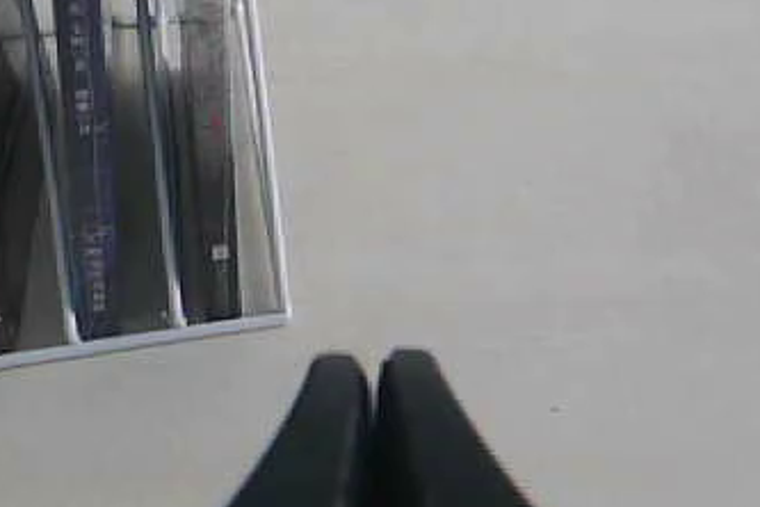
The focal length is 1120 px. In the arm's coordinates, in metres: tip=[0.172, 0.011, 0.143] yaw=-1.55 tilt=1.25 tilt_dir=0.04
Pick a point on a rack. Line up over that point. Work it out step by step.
Rack: pixel (21, 359)
Going straight down, the gripper lands: below the image
Offset right in the image ≈ -0.115 m
Offset up in the image ≈ 0.152 m
Image right, in the arm's axes = (cos(yaw), sin(yaw)) = (cos(-1.55), sin(-1.55)) = (0.021, -1.000)
Image up, in the arm's axes = (-sin(yaw), cos(yaw)) = (1.000, 0.021)
Move = offset right * image right + offset up * image up = -0.115 * (0.021, -1.000) + 0.152 * (1.000, 0.021) = (0.150, 0.118) m
New position = tip + move = (0.172, 0.011) + (0.150, 0.118) = (0.322, 0.129) m
Length of the move = sqrt(0.150^2 + 0.118^2) = 0.191 m
Lined up before the move (within 0.02 m)? 0.191 >= 0.02, so no
